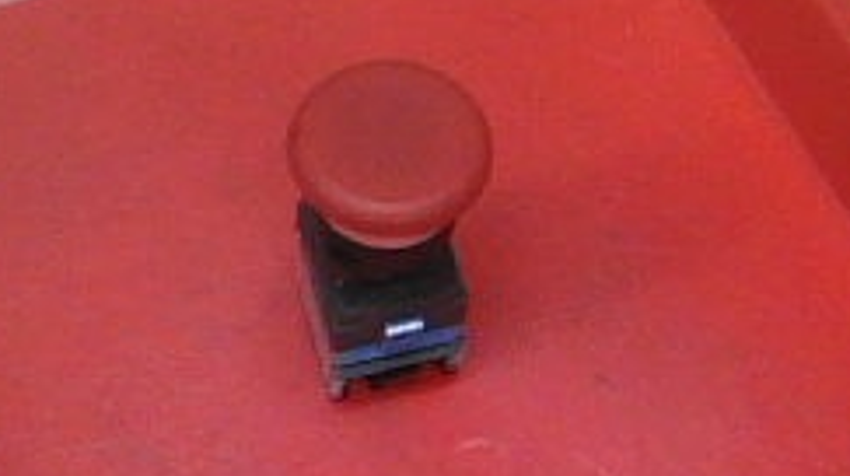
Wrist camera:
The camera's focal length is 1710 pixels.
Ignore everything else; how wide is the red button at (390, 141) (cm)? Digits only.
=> 3.7
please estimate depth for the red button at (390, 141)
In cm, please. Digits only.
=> 31.6
